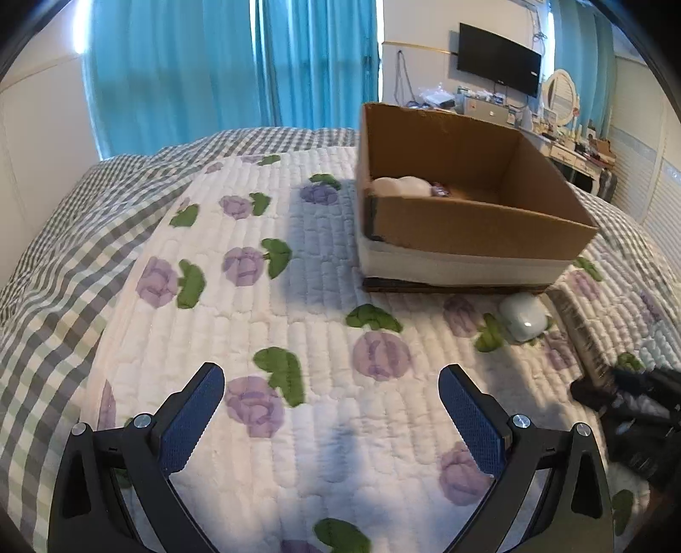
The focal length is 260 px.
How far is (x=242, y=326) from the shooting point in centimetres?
18.4

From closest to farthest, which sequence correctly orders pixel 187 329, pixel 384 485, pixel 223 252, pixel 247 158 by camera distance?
pixel 384 485
pixel 187 329
pixel 223 252
pixel 247 158

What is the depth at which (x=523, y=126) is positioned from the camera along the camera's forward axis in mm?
1281

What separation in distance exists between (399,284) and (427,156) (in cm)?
18.9

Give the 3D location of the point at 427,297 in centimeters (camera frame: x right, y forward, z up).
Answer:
(8.6, 22.3, -0.6)

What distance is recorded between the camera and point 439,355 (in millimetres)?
186

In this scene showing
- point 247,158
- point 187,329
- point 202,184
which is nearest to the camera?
point 187,329

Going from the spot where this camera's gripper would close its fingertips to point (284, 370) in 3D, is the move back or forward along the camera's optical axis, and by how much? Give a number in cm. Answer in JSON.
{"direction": "forward", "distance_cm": 4.1}

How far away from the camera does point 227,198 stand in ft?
0.91

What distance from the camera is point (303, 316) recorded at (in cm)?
20.0

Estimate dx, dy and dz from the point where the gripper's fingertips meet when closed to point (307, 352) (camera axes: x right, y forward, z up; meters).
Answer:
(-0.016, 0.053, -0.009)

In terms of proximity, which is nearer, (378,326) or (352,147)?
(378,326)

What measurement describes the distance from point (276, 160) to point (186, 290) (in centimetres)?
27.0

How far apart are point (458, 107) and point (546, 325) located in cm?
168.2

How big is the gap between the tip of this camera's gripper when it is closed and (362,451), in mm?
67

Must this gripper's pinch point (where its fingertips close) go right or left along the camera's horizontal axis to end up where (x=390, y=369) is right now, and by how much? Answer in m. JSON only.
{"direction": "right", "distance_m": 0.043}

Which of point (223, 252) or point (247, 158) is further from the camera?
point (247, 158)

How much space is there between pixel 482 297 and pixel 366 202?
0.15 metres

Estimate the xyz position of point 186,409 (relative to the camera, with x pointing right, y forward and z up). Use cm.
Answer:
(-4.7, 7.0, -3.9)

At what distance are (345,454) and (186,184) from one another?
322 mm

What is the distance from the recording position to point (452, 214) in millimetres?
145

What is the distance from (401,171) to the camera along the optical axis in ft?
1.00

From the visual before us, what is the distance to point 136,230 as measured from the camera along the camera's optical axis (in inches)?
6.98

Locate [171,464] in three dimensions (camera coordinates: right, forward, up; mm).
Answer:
(-47, 54, -52)

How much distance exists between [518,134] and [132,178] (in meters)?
0.56

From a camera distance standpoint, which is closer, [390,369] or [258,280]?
[390,369]

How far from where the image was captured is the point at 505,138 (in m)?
0.23
